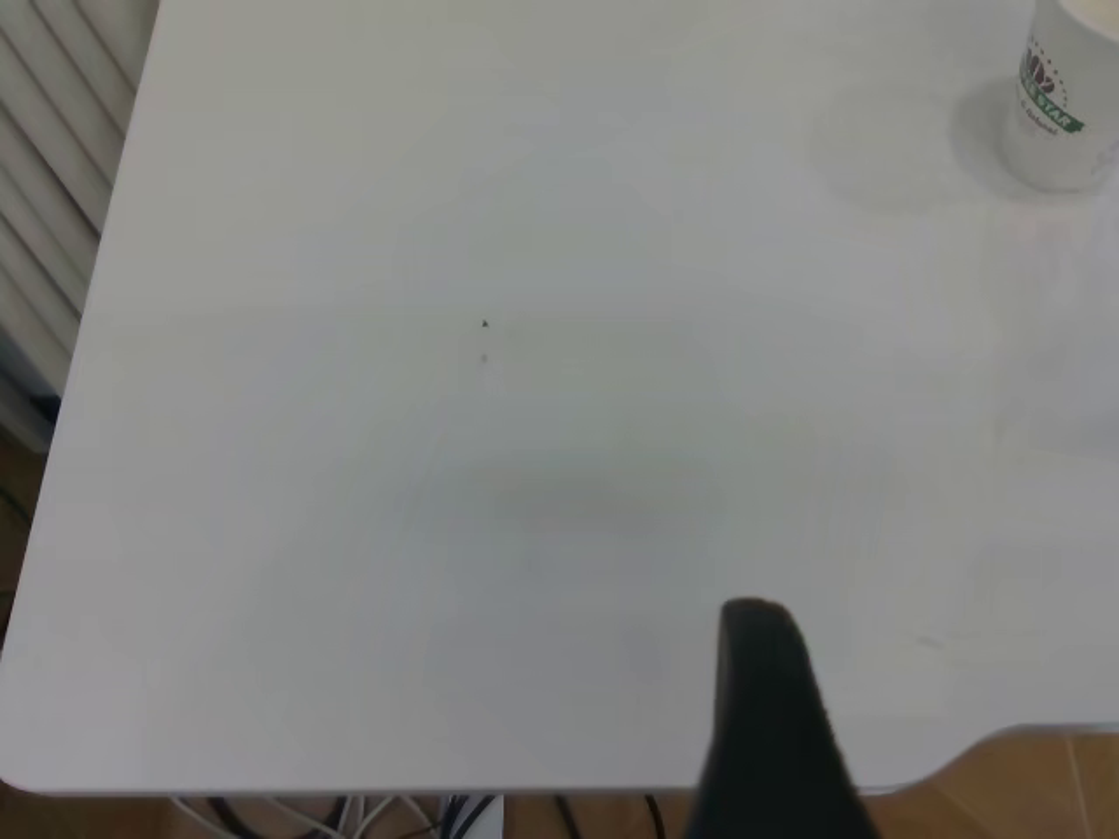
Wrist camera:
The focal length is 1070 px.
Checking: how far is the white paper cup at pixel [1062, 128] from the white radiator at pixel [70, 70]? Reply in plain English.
The actual distance between the white paper cup at pixel [1062, 128] and the white radiator at pixel [70, 70] is close to 67.4 cm.
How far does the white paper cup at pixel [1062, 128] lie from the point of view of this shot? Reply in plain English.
The white paper cup at pixel [1062, 128] sits 52.9 cm from the camera.
